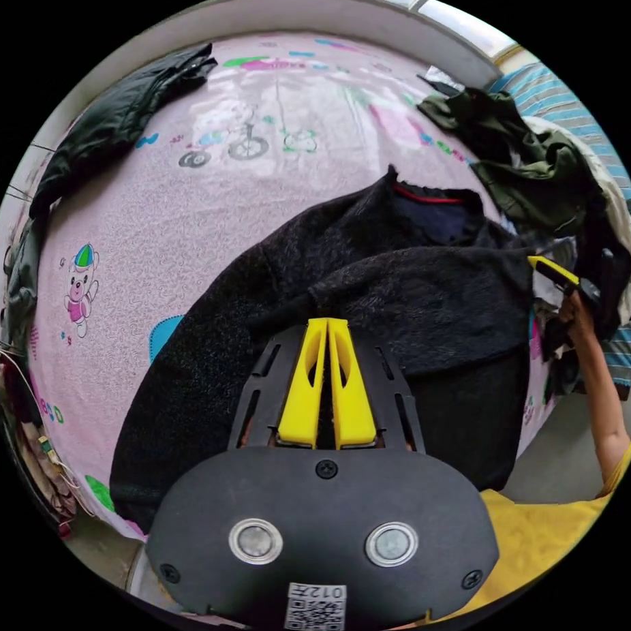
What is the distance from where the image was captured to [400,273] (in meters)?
0.20

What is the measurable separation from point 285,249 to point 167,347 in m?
0.16

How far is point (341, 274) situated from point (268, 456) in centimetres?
17.3

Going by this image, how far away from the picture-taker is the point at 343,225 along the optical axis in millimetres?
202

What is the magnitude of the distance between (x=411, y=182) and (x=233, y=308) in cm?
31.7

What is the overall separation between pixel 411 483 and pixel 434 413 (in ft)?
0.77

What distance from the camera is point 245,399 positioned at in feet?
0.24

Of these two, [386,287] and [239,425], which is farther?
[386,287]

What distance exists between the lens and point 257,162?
0.661 ft

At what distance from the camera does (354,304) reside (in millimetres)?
197

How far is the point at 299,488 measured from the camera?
1.56 inches

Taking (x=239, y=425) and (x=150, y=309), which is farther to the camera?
(x=150, y=309)

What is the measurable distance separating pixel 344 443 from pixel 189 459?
0.771ft

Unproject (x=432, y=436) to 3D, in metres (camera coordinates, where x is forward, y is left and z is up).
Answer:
(0.210, -0.168, -0.172)

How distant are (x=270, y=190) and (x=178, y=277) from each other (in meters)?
0.15

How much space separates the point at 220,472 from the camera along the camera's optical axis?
4.2cm

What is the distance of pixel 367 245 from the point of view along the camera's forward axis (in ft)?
0.67

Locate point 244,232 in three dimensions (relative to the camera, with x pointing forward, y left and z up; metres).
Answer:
(0.195, 0.079, 0.093)

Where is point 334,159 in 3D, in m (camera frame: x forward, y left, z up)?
(0.220, -0.026, 0.222)

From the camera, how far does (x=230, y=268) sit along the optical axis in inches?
6.88

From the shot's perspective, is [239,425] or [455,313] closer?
[239,425]
